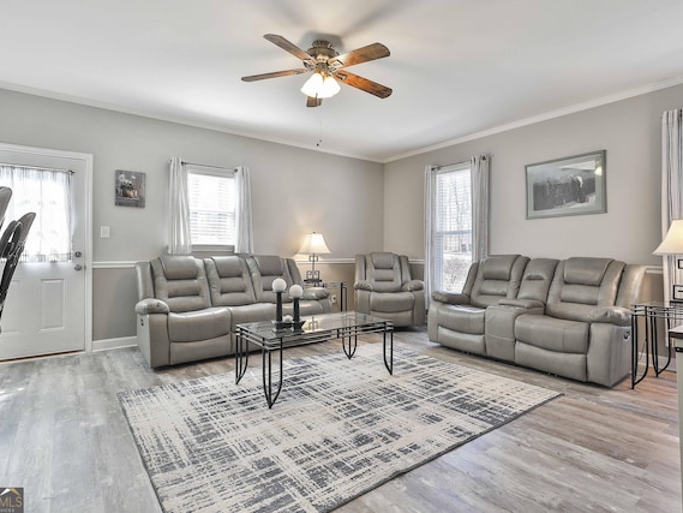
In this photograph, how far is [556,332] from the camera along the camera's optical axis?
320 cm

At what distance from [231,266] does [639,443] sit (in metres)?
3.80

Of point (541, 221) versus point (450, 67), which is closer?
point (450, 67)

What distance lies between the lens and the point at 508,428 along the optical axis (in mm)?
2288

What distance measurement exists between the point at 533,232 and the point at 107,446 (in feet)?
14.6

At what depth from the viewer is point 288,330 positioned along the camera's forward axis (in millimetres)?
2797

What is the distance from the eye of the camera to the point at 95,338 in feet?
12.7

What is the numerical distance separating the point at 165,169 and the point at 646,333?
5.05 m

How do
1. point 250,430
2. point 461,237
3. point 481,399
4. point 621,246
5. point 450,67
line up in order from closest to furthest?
1. point 250,430
2. point 481,399
3. point 450,67
4. point 621,246
5. point 461,237

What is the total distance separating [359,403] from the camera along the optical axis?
2.61 m

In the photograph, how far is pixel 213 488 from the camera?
1.66 m

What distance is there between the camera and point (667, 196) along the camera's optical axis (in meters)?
3.37

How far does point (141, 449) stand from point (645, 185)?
15.0ft

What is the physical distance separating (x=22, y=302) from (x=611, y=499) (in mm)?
4622

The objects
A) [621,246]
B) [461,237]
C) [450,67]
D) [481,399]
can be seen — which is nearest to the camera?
[481,399]

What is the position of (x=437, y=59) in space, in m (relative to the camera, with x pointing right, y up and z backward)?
(0.77, 1.58, -3.05)

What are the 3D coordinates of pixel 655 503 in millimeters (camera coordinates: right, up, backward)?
(1308, -1029, -1612)

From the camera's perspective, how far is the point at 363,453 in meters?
1.97

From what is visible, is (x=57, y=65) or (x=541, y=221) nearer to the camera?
(x=57, y=65)

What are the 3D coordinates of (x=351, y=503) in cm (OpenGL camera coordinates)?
(4, -104, -159)

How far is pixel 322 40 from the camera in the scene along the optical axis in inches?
107

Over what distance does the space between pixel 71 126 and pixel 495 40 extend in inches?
157
